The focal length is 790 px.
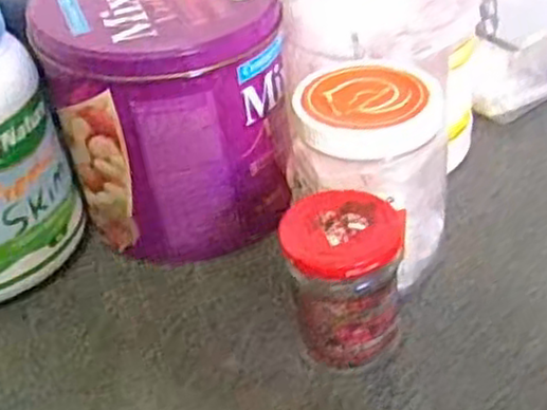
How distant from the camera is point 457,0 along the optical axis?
512 mm

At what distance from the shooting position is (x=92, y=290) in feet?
1.76

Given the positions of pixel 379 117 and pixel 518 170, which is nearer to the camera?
pixel 379 117

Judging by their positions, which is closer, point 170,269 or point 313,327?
point 313,327

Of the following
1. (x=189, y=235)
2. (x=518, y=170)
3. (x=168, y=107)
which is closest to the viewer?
(x=168, y=107)

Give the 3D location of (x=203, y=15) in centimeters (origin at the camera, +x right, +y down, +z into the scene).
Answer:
(-4.0, -11.2, 47.5)

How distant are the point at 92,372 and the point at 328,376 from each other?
140 millimetres

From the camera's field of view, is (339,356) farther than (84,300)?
No

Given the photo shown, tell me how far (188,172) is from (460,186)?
8.55 inches

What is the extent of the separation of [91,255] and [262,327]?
0.485 feet

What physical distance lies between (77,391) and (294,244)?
0.535 ft

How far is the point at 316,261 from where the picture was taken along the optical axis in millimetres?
399

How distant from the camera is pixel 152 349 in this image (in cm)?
48.6

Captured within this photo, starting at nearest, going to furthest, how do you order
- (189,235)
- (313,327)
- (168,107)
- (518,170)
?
(313,327)
(168,107)
(189,235)
(518,170)

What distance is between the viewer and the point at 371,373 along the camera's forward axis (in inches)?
17.64

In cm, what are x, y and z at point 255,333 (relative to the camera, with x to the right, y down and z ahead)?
(-1.1, 7.8, 48.1)

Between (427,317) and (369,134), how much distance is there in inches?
4.88

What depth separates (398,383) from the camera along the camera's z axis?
0.44 metres

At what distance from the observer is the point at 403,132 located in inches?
17.47

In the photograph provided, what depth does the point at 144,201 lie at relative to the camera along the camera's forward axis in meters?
0.51

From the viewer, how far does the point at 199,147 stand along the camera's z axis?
489mm

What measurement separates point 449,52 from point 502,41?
0.22 m

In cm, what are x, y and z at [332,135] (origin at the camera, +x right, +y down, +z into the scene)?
(3.3, -3.9, 43.9)
